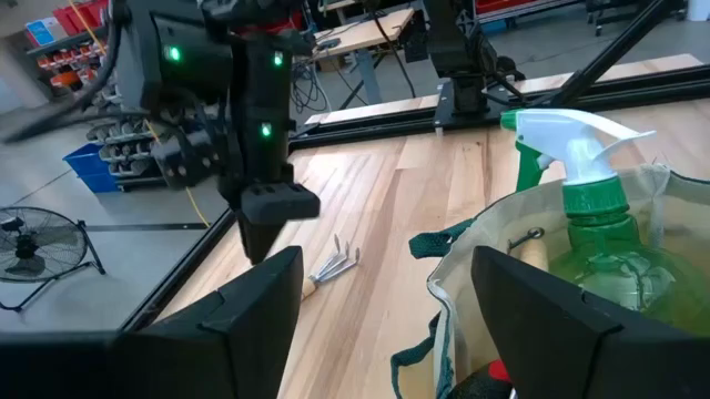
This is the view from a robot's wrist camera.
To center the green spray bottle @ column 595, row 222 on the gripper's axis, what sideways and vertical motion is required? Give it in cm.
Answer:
right 11.8 centimetres, down 2.1 centimetres
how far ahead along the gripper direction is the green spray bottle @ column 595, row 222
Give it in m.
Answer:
approximately 0.082 metres
